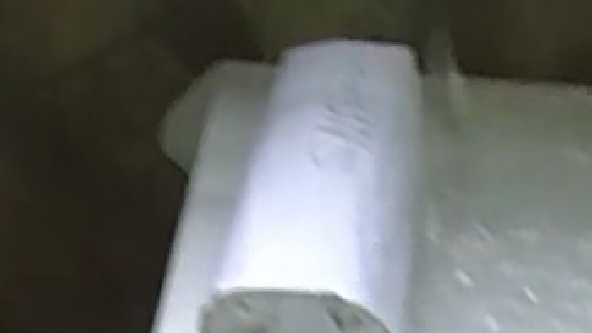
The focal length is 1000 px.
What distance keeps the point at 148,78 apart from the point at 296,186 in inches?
19.38

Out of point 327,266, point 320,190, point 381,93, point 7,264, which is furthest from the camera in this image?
point 7,264

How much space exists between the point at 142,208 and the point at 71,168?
9.5cm

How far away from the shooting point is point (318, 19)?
3.076 ft

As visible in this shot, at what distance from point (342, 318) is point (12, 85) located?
0.674 meters

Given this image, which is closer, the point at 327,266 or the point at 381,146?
the point at 327,266

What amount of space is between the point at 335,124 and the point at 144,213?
576 mm

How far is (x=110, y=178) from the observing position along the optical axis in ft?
3.759

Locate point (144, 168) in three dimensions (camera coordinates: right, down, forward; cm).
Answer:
(-17.4, 0.2, 114.0)

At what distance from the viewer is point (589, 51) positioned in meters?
0.979

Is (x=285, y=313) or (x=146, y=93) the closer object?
(x=285, y=313)

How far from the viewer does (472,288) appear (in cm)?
62.9

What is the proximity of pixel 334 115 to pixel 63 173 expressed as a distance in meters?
0.592

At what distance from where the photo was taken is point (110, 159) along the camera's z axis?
1.135 m

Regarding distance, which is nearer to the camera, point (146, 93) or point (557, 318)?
point (557, 318)

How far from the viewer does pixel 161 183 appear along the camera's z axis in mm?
1147

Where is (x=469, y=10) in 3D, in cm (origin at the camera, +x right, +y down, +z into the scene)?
(15.9, -14.4, 93.3)

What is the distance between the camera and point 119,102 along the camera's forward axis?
1.086 metres

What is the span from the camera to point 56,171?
3.772 feet

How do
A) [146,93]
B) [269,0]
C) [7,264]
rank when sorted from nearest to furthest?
1. [269,0]
2. [146,93]
3. [7,264]

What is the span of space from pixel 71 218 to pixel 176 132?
27.3cm

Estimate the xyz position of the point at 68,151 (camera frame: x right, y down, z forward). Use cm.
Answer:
(-26.1, -1.7, 113.3)

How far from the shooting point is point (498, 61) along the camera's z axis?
0.993m
